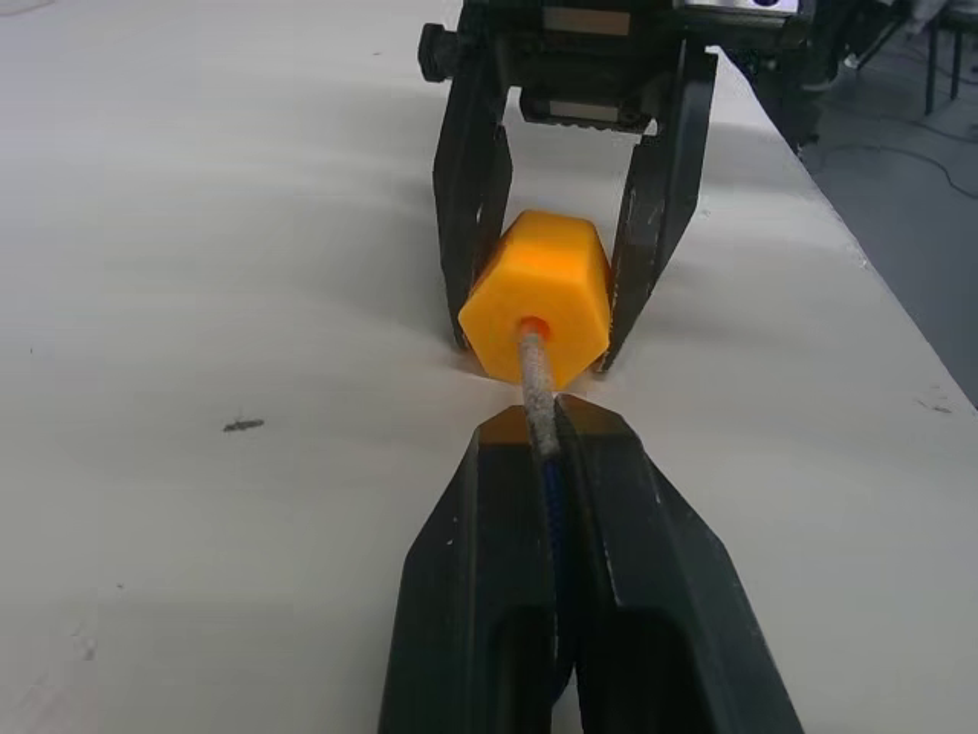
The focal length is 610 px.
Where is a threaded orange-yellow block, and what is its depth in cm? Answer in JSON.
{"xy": [544, 274], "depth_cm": 11.9}
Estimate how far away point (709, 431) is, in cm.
13.0
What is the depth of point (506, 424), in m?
0.08
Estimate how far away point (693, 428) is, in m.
0.13
